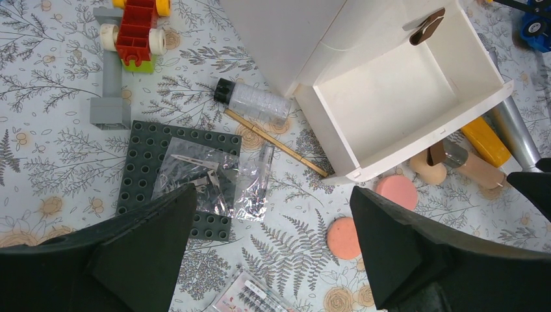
To slide the grey studded baseplate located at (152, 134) toward the centre of the photo, which side of it should I push, right or left?
Answer: left
If the gripper moved left, as seen from its wrist camera, would that carry it toward the grey studded baseplate?
Answer: yes
Would turning the camera right swing it away from or toward the white organizer tray located at (385, 110)?
Answer: toward
